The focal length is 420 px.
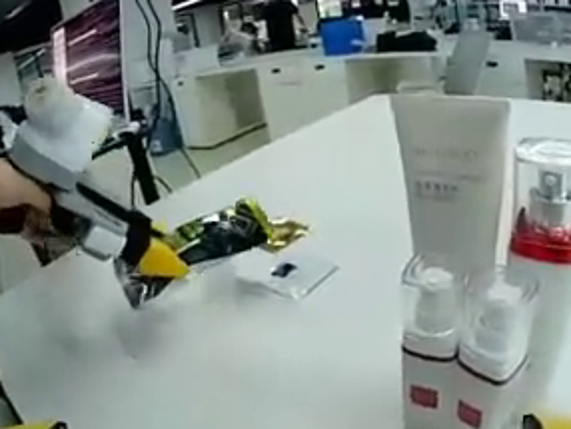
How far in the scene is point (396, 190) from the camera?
22.37 inches

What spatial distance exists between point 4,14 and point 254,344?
2.849 ft

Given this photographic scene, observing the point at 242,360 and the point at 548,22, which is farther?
the point at 548,22

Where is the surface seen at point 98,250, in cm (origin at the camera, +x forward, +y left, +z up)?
(32.2, 15.3, -2.8)

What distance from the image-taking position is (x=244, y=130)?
13.351 feet

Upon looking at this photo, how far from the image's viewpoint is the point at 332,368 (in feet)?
0.977

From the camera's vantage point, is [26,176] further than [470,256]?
Yes

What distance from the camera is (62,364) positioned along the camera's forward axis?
0.350 metres

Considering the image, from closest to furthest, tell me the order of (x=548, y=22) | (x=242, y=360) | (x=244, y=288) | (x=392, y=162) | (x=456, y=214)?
1. (x=456, y=214)
2. (x=242, y=360)
3. (x=244, y=288)
4. (x=392, y=162)
5. (x=548, y=22)

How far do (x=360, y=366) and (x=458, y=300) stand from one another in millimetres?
144

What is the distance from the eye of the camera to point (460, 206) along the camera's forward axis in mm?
199

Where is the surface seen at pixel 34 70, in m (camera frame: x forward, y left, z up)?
(4.209, 2.985, 1.759)

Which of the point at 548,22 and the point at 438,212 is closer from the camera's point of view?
the point at 438,212

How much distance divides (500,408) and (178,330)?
29.1 centimetres

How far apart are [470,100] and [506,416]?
0.157m

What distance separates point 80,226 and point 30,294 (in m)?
0.272

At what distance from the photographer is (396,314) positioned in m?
0.341

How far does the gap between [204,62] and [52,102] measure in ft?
12.344

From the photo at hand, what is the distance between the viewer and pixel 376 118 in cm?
97.2

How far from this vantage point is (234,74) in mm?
3812

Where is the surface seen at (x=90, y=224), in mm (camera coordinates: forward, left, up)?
(311, 155, -6)

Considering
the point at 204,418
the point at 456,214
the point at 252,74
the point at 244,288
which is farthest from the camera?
the point at 252,74

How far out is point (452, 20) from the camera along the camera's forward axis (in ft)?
15.655
